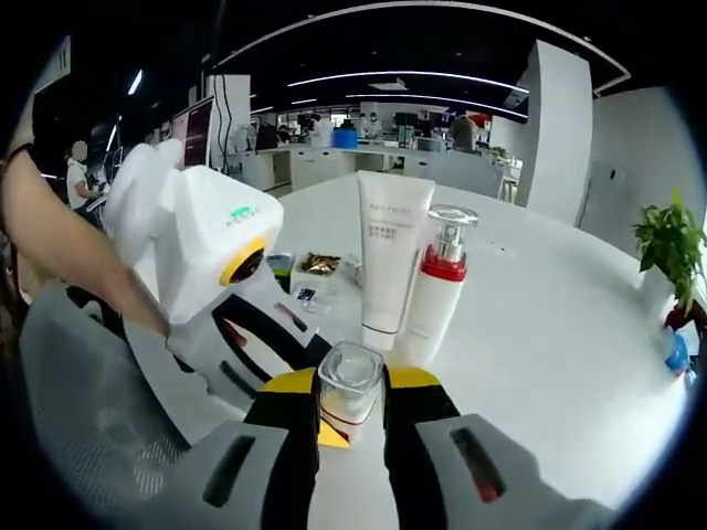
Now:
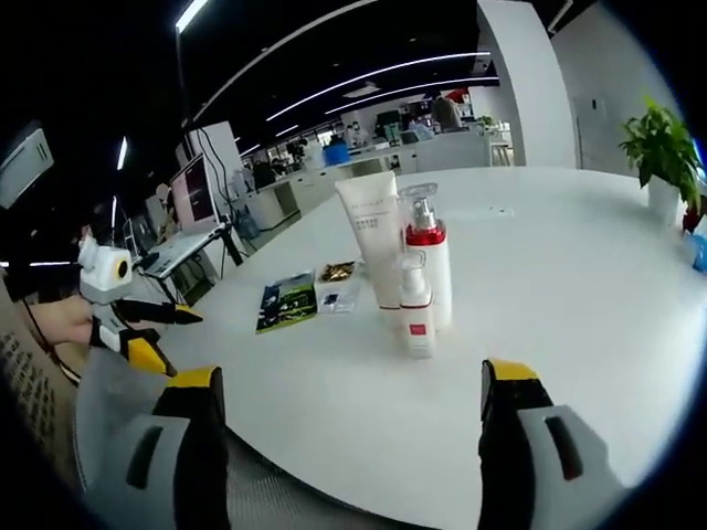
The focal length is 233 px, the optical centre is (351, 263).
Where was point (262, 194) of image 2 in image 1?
[259, 157]
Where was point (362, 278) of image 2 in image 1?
[348, 283]
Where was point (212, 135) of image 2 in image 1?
[230, 84]
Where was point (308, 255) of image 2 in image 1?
[291, 235]
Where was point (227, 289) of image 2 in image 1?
hidden
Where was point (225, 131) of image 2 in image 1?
[244, 85]
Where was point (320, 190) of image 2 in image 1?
[319, 169]
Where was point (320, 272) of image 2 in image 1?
[301, 259]
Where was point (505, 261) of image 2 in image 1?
[497, 304]
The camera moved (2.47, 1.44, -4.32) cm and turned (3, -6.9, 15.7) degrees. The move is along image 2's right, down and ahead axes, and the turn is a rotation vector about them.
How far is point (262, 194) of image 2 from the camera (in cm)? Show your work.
Match in image 1: (259, 157)
Lens distortion: too large to triangulate
Depth by eye ≈ 343.4 cm
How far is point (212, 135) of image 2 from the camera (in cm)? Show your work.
Match in image 1: (230, 84)
Lens distortion: too large to triangulate
Depth by eye ≈ 343.0 cm
